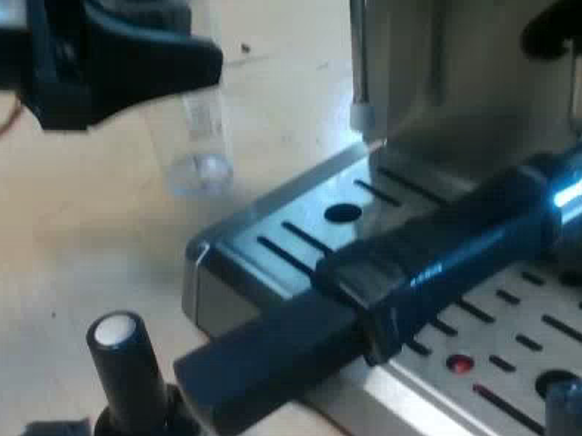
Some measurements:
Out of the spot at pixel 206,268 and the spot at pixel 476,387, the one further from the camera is the spot at pixel 206,268.
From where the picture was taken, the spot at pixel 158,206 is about 22.5 inches away.
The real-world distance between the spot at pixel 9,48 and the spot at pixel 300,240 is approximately 6.1 inches.
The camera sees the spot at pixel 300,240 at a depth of 16.9 inches.
